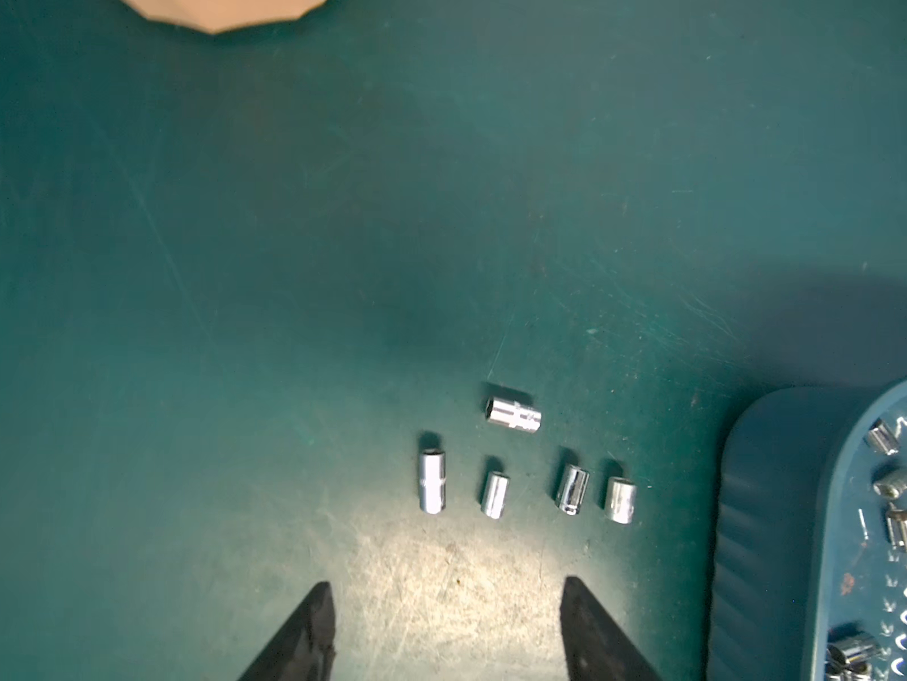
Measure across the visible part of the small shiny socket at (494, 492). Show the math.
Actual span: about 2.1 cm
Endpoints: (490, 517), (499, 472)
Span in the image = sqrt((499 - 490)^2 + (517 - 472)^2) = 46 px
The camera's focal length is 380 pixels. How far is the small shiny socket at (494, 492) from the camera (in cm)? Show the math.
Depth = focal length * actual span / span in the image = 380 * 2.1 / 46 = 17.3 cm
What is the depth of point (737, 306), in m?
0.208
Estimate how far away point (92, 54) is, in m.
0.156
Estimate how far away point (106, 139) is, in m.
0.158
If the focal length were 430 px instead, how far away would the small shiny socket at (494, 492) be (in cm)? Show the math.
Depth = focal length * actual span / span in the image = 430 * 2.1 / 46 = 19.6 cm
